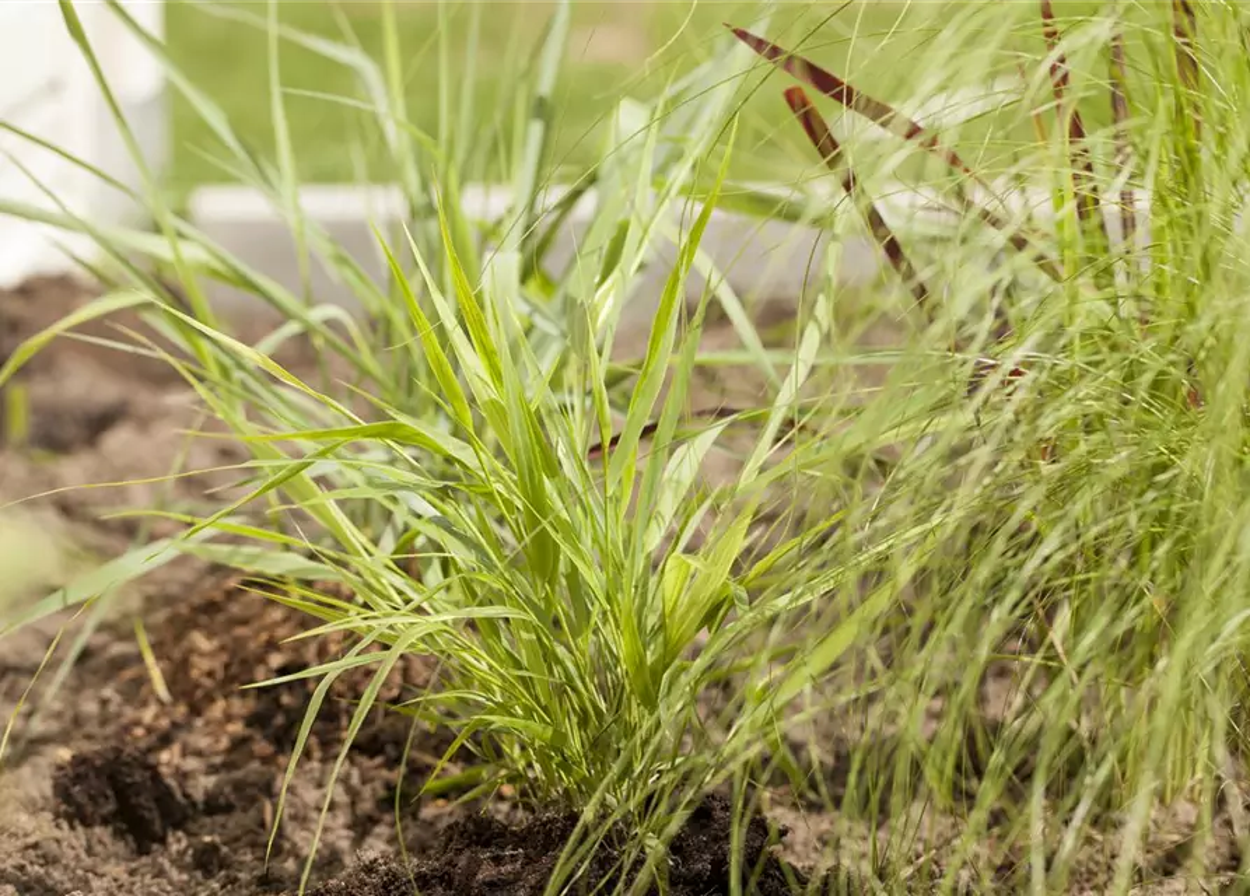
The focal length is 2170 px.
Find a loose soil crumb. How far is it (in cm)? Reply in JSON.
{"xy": [119, 795], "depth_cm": 98.9}
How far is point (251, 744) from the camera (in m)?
1.023
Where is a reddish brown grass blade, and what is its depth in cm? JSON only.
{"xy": [899, 130], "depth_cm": 84.1}
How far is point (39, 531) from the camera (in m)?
1.223
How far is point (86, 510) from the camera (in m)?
1.278
